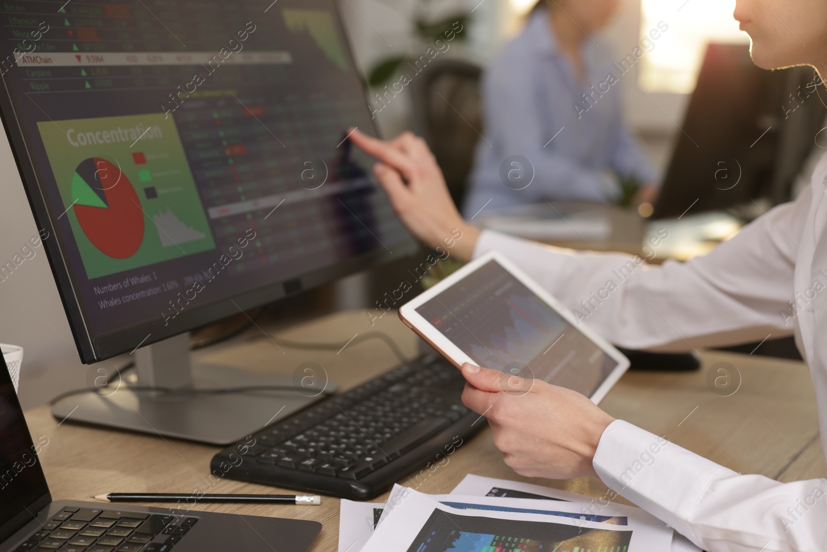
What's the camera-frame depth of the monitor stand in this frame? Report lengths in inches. 39.8in
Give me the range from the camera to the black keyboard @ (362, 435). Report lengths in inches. 36.5in
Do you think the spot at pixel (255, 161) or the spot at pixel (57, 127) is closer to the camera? the spot at pixel (57, 127)
